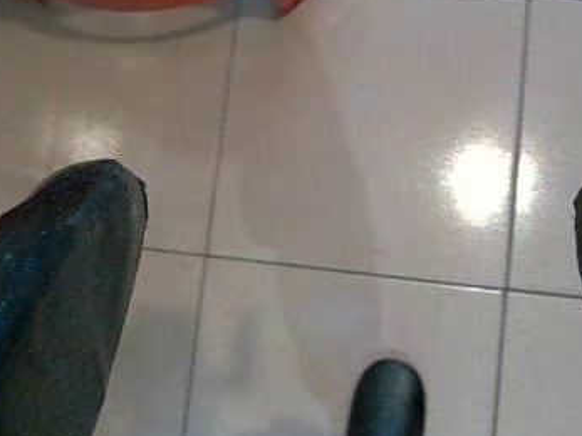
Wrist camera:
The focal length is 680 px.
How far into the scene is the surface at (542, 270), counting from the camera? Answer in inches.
24.6 in.
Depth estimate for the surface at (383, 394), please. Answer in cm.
62.3 cm.
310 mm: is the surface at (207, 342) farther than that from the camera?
Yes.
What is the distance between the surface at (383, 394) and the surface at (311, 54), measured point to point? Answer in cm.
32.7 cm.
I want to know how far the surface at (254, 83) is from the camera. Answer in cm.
66.9 cm.
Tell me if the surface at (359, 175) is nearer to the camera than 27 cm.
No.
